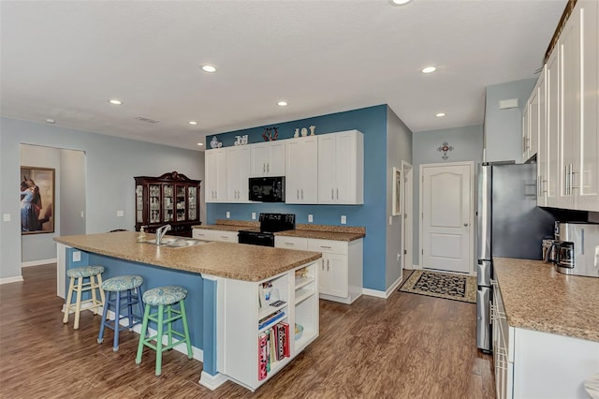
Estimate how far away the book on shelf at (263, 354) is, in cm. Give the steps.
Endpoints: (264, 333), (263, 379)
Actual size ≈ 34.1 cm
Size in the image = √((264 - 263)² + (379 - 333)²) = 46 px
Focal length ≈ 300 px
Distance = focal length × actual size / size in the image = 300 × 34.1 / 46 = 222.4 cm
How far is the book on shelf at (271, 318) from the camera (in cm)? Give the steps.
Endpoints: (258, 326), (284, 312)
Actual size ≈ 23.2 cm
Size in the image = √((284 - 258)² + (326 - 312)²) = 30 px
Distance = focal length × actual size / size in the image = 300 × 23.2 / 30 = 232.0 cm
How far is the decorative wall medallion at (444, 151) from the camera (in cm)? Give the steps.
Endpoints: (451, 145), (441, 158)
Actual size ≈ 29.8 cm
Size in the image = √((451 - 441)² + (158 - 145)²) = 16 px
Distance = focal length × actual size / size in the image = 300 × 29.8 / 16 = 558.8 cm
